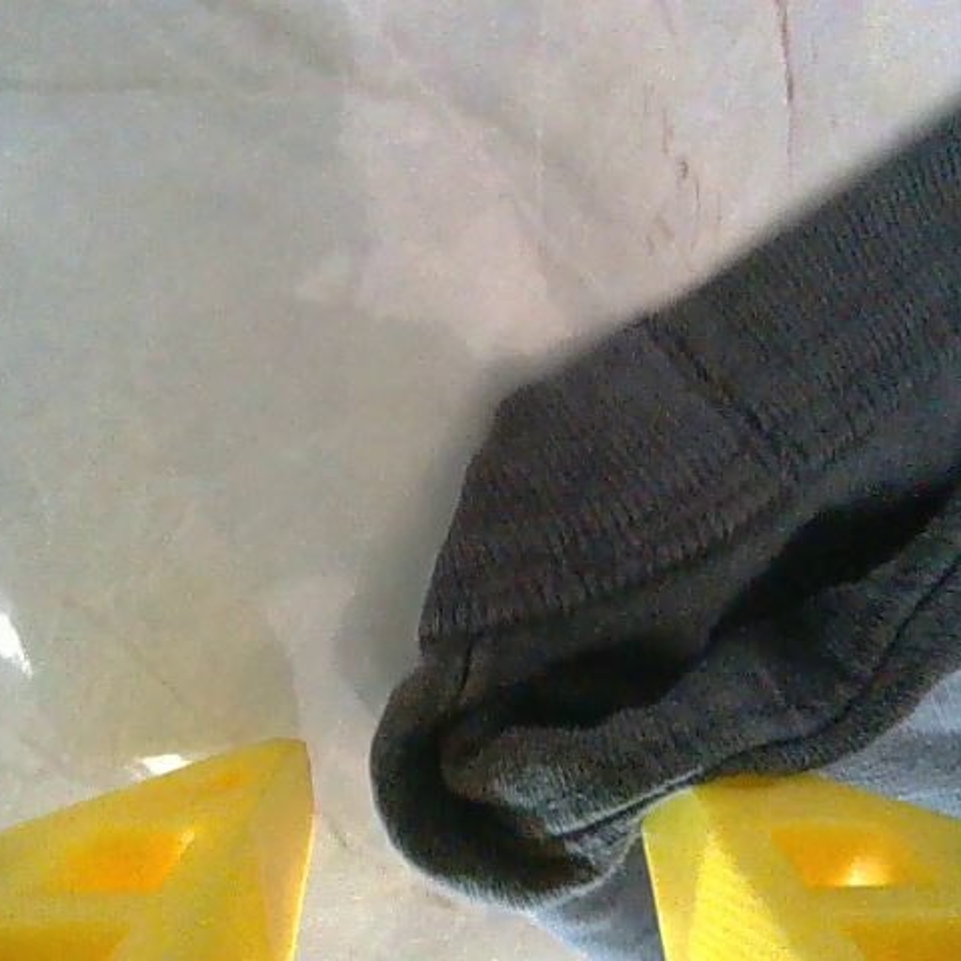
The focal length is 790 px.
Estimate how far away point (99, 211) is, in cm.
6.9
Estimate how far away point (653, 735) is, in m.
0.081
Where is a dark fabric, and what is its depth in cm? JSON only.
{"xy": [823, 489], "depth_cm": 9.1}
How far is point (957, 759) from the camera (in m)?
0.100
